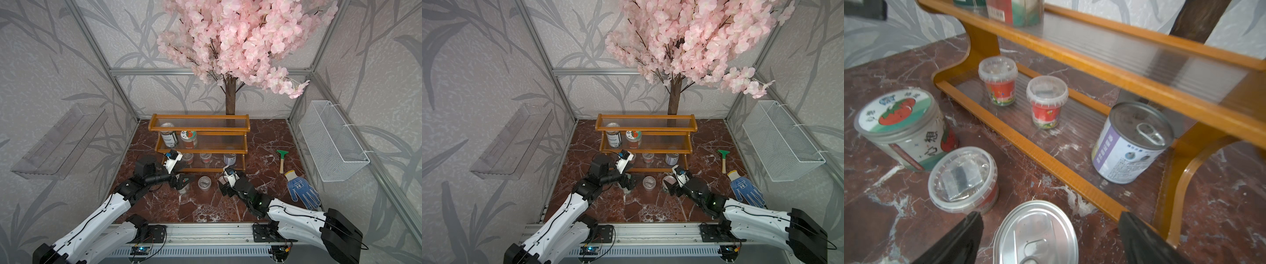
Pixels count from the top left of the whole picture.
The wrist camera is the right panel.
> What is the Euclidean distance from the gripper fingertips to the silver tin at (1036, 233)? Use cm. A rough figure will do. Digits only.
6
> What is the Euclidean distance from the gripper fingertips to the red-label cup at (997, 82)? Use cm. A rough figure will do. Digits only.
23
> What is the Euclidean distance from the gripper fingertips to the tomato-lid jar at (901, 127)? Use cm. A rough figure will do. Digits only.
20
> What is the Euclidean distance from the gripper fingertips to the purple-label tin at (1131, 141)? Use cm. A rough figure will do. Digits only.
12
